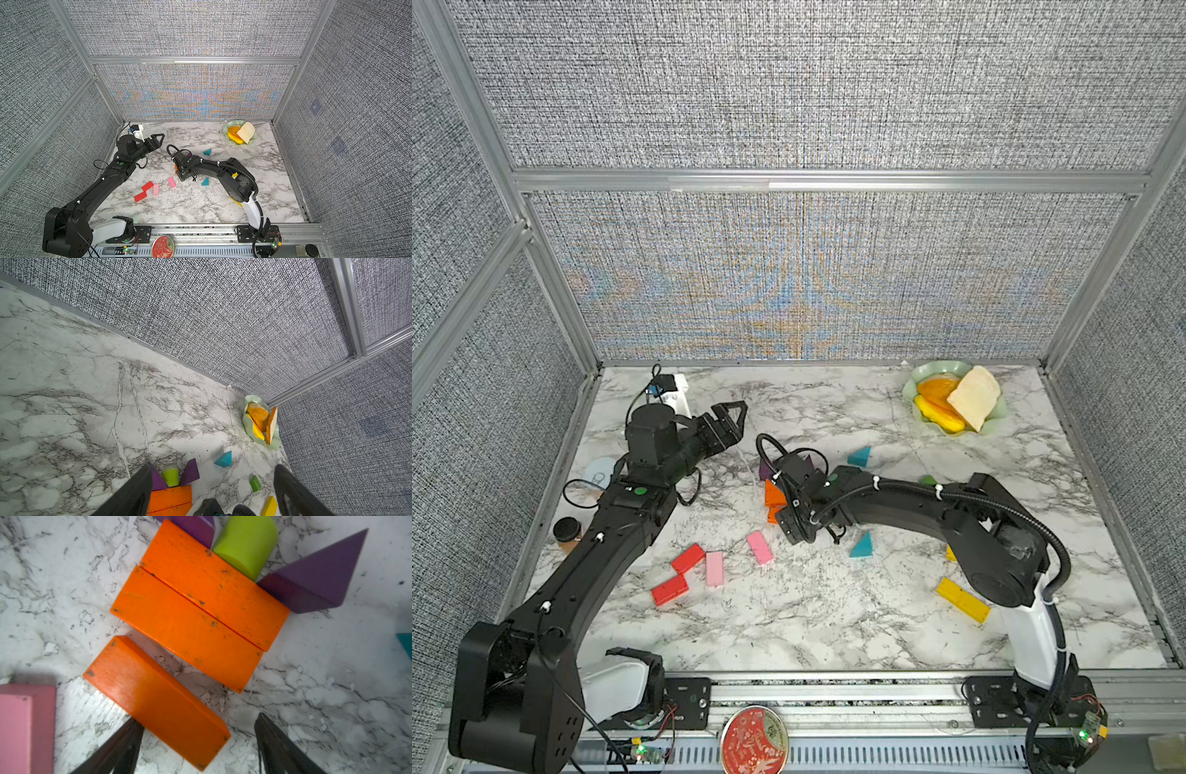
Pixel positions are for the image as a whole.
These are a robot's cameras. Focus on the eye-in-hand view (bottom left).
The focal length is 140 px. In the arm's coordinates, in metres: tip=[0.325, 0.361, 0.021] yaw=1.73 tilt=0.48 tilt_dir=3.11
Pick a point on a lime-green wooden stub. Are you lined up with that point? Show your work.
Lime-green wooden stub: at (245, 545)
Going straight down, the gripper lands at: (203, 725)
Gap right in the image ≈ 0.021 m
Gap up in the image ≈ 0.102 m
Image right, in the arm's axes = (cos(yaw), sin(yaw)) = (cos(1.73), sin(1.73)) = (-0.159, 0.987)
Image up, in the arm's axes = (-sin(yaw), cos(yaw)) = (-0.987, -0.159)
Move = gap right · image right + gap up · image up = 0.021 · (-0.159, 0.987) + 0.102 · (-0.987, -0.159) = (-0.104, 0.005) m
Target = tip + move = (0.325, 0.361) + (-0.104, 0.005) = (0.221, 0.366) m
Length of the move = √((-0.104)² + 0.005²) = 0.104 m
Lined up (within 0.02 m)? 0.104 ≥ 0.02, so no
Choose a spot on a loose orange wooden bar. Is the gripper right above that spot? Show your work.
Loose orange wooden bar: at (156, 694)
Going straight down, the gripper lands at: (203, 725)
Gap right in the image ≈ -0.028 m
Gap up in the image ≈ 0.023 m
Image right, in the arm's axes = (cos(yaw), sin(yaw)) = (cos(1.73), sin(1.73)) = (-0.159, 0.987)
Image up, in the arm's axes = (-sin(yaw), cos(yaw)) = (-0.987, -0.159)
Move = gap right · image right + gap up · image up = -0.028 · (-0.159, 0.987) + 0.023 · (-0.987, -0.159) = (-0.018, -0.031) m
Target = tip + move = (0.325, 0.361) + (-0.018, -0.031) = (0.307, 0.330) m
Length of the move = √((-0.018)² + (-0.031)²) = 0.036 m
Lined up (within 0.02 m)? 0.036 ≥ 0.02, so no
